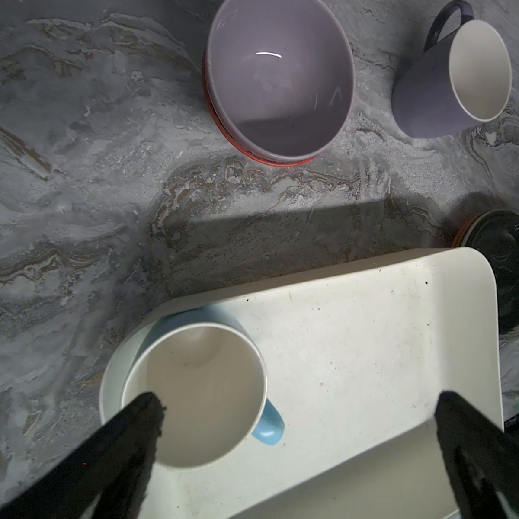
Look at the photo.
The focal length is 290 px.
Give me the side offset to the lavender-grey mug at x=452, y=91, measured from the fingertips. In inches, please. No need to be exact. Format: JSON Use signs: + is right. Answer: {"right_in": 6}
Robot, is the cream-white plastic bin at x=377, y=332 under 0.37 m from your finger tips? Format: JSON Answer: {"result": true}
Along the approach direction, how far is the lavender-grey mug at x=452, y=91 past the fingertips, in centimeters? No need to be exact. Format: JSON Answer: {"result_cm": 23}
